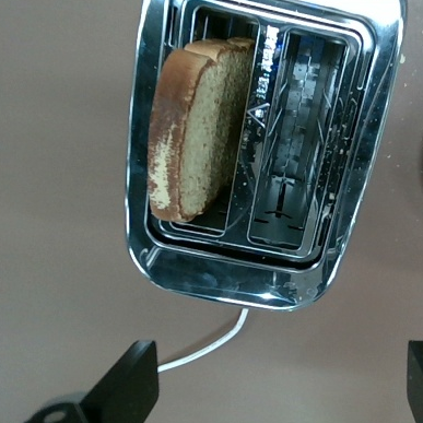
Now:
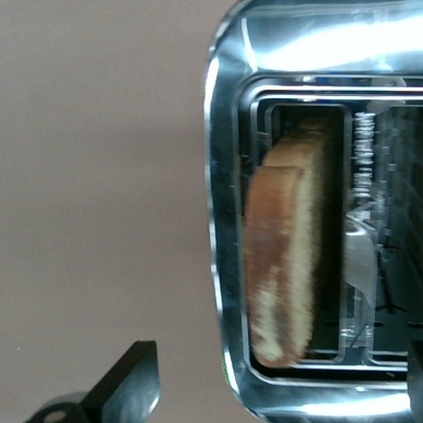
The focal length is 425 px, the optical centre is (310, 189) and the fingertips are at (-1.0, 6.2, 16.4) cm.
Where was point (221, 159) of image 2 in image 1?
[149, 41]
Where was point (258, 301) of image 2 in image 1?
[157, 151]
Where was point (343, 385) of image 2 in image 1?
[222, 258]
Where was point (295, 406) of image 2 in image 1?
[179, 270]
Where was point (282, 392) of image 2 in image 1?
[170, 256]
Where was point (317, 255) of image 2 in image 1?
[220, 150]
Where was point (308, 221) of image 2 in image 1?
[213, 110]
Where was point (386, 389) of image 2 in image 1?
[257, 268]
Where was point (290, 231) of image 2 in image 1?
[192, 100]
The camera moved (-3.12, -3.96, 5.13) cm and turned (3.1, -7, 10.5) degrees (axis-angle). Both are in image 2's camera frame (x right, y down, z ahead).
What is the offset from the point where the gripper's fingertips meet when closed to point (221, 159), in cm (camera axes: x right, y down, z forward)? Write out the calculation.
Match in image 1: (149, 41)
Lens distortion: small
With the camera's turn undone = (149, 41) rotated by (-3.1, 7, -10.5) degrees = (187, 97)
Shift in y = 97 − 159 = -62 px
Pixels from centre = 97 − 189 = -92 px
Depth = (focal length × move down − pixels from centre × move ahead) / shift = (425 × (-3.96) − (-92) × 5.13) / (-62) = (-1683 − (-471.96)) / (-62) = -1211.04 / (-62) = 19.5 cm
Right of the camera = (x − centre x) × depth / focal length = (221 − 310) × 19.5 / 425 = -4.1 cm
Down from the camera = (y − centre y) × depth / focal length = (159 − 189) × 19.5 / 425 = -1.4 cm
Offset = (right, down, depth) − fingertips = (-4.1, -1.4, 19.5) − (-1.0, 6.2, 16.4) = (-3.1, -7.6, 3.1) cm
Between the fingers? no
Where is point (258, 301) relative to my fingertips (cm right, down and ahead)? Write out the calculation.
Match in image 1: (157, 151)
Lens distortion: small
With the camera's turn undone = (157, 151) rotated by (-3.1, 7, -10.5) degrees = (211, 198)
Shift in y = 198 − 301 = -103 px
Pixels from centre = 198 − 189 = 9 px
Depth = (focal length × move down − pixels from centre × move ahead) / shift = (425 × (-3.96) − 9 × 5.13) / (-103) = (-1683 − 46.17) / (-103) = -1729.17 / (-103) = 16.8 cm
Right of the camera = (x − centre x) × depth / focal length = (258 − 310) × 16.8 / 425 = -2.1 cm
Down from the camera = (y − centre y) × depth / focal length = (301 − 189) × 16.8 / 425 = 4.4 cm
Offset = (right, down, depth) − fingertips = (-2.1, 4.4, 16.8) − (-1.0, 6.2, 16.4) = (-1.1, -1.8, 0.4) cm
Between the fingers? maybe
